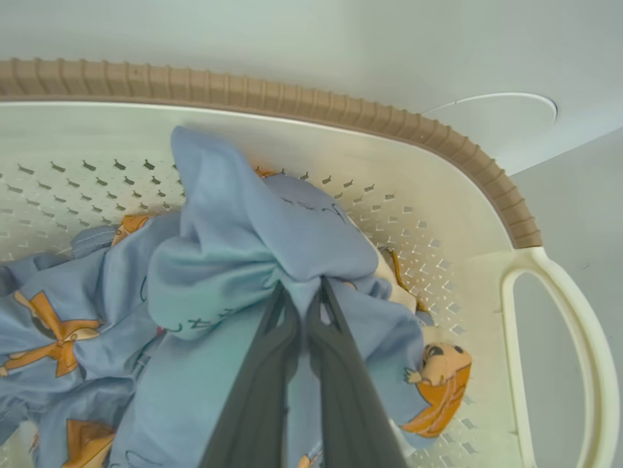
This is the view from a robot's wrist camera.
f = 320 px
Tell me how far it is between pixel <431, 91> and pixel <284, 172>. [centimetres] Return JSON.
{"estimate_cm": 8.5}
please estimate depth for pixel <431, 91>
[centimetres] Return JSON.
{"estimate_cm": 16.1}
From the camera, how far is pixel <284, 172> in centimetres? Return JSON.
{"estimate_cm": 16.9}
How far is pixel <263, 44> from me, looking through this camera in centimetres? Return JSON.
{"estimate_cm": 11.7}
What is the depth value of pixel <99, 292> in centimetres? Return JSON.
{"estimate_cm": 16.5}
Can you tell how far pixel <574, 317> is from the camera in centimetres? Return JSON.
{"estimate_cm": 12.4}
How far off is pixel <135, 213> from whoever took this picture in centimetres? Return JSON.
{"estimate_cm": 18.1}
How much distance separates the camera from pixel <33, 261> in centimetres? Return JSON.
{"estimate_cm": 16.3}
